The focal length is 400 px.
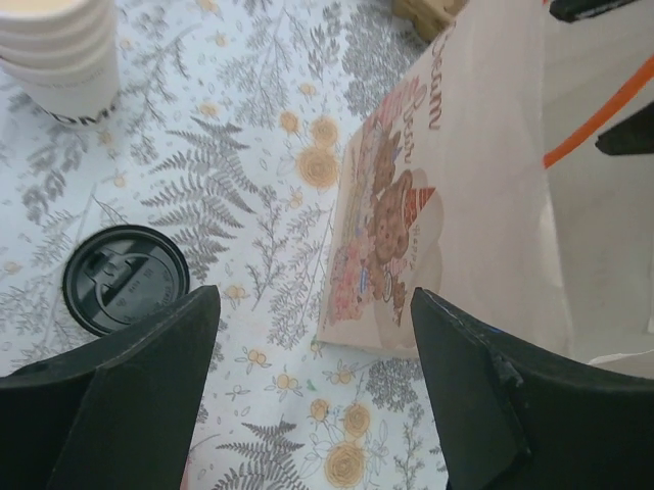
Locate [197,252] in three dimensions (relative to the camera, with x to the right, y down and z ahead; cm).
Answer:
(-11.0, 0.4, 36.3)

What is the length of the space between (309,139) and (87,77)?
0.208 metres

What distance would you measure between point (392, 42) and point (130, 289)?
39.7 centimetres

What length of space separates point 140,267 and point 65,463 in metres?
0.288

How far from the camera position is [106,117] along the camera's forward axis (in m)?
0.355

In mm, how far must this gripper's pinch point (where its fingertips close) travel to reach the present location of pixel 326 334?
213

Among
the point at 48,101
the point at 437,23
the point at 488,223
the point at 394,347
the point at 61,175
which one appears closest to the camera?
the point at 488,223

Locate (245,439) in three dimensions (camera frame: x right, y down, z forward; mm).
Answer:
(-64, 167, 349)

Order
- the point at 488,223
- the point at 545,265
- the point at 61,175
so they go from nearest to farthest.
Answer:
1. the point at 545,265
2. the point at 488,223
3. the point at 61,175

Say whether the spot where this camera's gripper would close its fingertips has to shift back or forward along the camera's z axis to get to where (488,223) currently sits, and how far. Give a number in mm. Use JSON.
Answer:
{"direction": "forward", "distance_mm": 23}

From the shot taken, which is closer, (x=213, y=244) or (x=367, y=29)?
(x=213, y=244)

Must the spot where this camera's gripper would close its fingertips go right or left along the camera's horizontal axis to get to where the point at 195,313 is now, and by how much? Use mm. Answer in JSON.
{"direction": "left", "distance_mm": 36}

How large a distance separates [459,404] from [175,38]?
16.51 inches

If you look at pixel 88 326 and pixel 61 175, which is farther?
pixel 61 175

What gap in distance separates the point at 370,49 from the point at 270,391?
38.7cm

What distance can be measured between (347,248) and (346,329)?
0.071m

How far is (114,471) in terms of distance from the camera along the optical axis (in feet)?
0.251

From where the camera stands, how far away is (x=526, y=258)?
150 millimetres

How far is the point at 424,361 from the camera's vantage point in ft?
0.432

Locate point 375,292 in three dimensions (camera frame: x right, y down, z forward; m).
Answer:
(0.038, 0.030, 0.272)

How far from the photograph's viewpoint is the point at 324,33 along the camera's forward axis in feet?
1.459

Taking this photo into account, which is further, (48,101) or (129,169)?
(129,169)

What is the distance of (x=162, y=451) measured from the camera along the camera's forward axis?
97 mm

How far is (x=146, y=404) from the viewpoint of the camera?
0.088m

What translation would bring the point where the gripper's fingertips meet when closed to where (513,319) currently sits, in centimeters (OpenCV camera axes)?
(7.5, 0.9, 0.2)

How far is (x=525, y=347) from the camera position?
0.293 ft

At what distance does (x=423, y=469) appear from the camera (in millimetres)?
396
